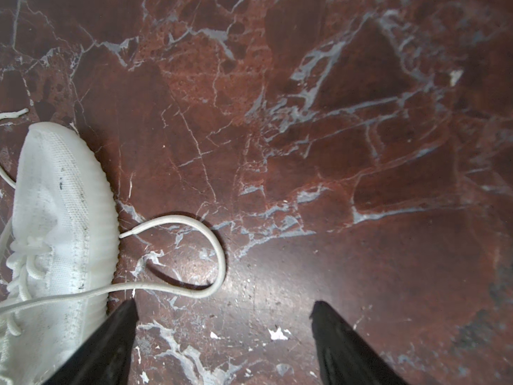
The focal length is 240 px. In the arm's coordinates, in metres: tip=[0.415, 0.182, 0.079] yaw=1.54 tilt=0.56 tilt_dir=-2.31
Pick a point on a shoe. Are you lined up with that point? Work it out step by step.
Shoe: at (62, 225)
Spot straight below the gripper: (263, 245)
Gap right in the image ≈ -0.149 m
Gap up in the image ≈ 0.003 m
Image right, in the arm's axes = (cos(yaw), sin(yaw)) = (cos(1.54), sin(1.54)) = (0.031, 1.000)
Image up, in the arm's axes = (-sin(yaw), cos(yaw)) = (-1.000, 0.031)
Move = gap right × image right + gap up × image up = -0.149 × (0.031, 1.000) + 0.003 × (-1.000, 0.031) = (-0.008, -0.149) m
New position = tip + move = (0.415, 0.182) + (-0.008, -0.149) = (0.407, 0.033) m
Distance to move = √((-0.008)² + (-0.149)²) = 0.149 m
Lined up (within 0.02 m)? 0.149 ≥ 0.02, so no
